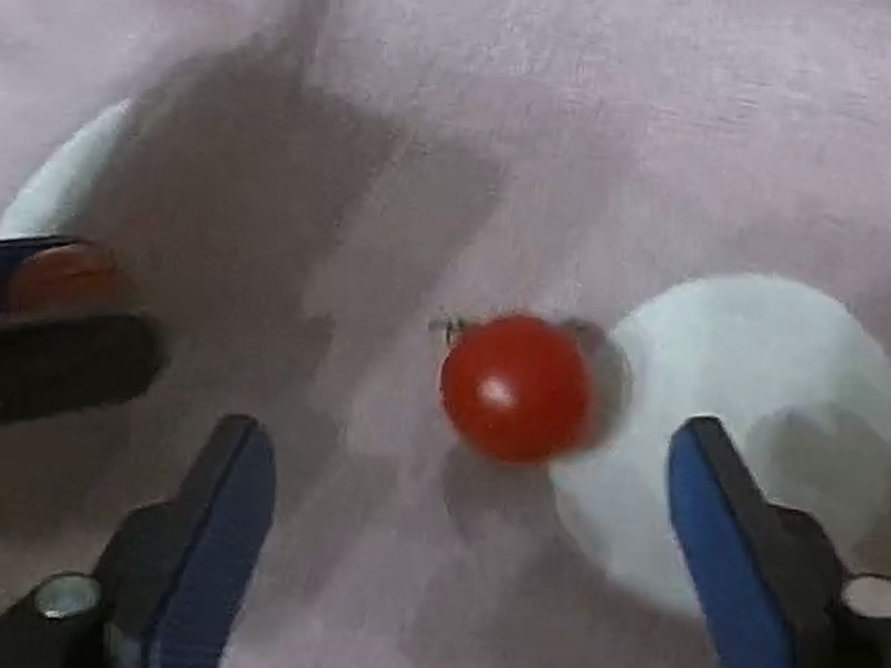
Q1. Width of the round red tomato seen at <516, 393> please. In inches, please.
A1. 1.1 inches

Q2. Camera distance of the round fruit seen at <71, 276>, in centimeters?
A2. 15.6 centimeters

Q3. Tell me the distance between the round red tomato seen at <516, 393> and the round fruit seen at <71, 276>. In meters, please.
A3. 0.093 meters

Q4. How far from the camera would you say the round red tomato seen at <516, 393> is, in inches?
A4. 5.8 inches

